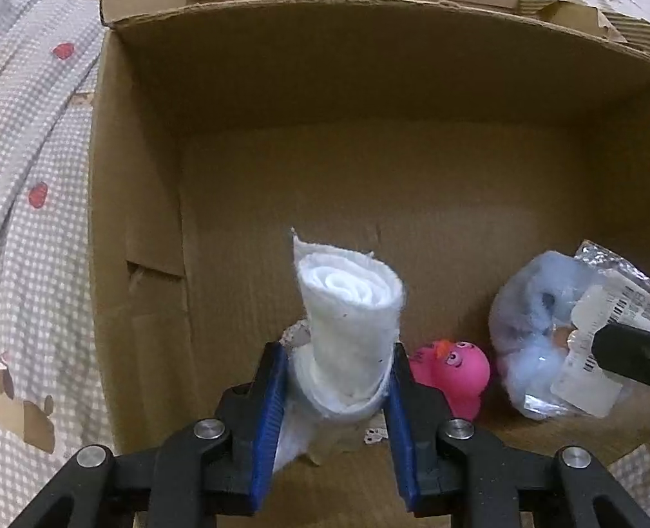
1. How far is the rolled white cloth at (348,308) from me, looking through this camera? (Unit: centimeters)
Maybe 8.2 cm.
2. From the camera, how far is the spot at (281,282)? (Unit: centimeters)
Depth: 20.5 cm.
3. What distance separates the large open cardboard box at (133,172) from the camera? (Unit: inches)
Maybe 5.2 in.
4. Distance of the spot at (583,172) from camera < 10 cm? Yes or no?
no
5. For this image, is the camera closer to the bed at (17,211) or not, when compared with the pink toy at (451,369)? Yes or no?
no
